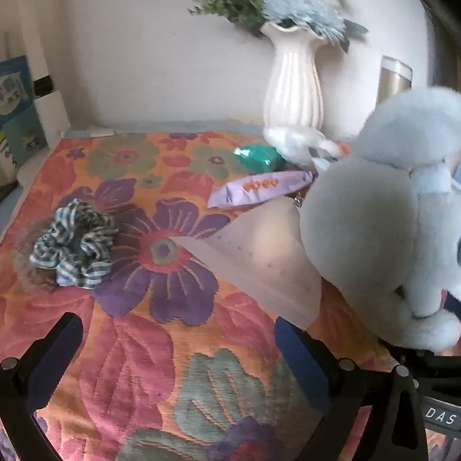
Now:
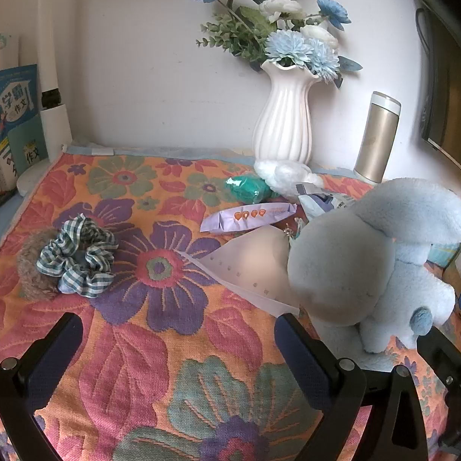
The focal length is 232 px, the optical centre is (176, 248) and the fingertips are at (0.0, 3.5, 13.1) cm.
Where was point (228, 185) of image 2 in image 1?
[236, 155]
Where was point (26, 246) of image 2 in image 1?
[20, 240]
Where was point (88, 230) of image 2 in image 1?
[84, 215]
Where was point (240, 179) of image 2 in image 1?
[249, 149]
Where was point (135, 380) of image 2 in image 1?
[138, 378]
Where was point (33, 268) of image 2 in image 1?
[28, 262]
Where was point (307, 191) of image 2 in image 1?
[320, 155]
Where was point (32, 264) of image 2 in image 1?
[26, 258]
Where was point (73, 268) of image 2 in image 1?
[67, 259]
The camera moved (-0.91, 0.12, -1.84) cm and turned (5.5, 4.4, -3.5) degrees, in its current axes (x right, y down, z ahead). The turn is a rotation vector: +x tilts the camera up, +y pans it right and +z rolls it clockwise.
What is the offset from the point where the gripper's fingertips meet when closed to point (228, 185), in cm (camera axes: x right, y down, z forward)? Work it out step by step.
Match in image 1: (236, 155)
Lens distortion: too large to triangulate
Depth by eye: about 24.7 cm
Right of the camera: about 5.8 cm
Down from the camera: about -7.0 cm
From the fingertips = (right, down, depth) - fingertips = (5.8, -7.0, 24.7) - (0.0, 3.5, 13.1) = (5.8, -10.5, 11.6) cm
Would the fingertips close on that exact spot? no
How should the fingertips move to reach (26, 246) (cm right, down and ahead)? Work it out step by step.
Match in image 1: (20, 240)
Lens distortion: too large to triangulate
Depth by eye: about 15.1 cm
Right of the camera: about -11.5 cm
Down from the camera: about -0.1 cm
From the fingertips = (right, down, depth) - fingertips = (-11.5, -0.1, 15.1) - (0.0, 3.5, 13.1) = (-11.5, -3.6, 2.0) cm
Would the fingertips close on that exact spot? no
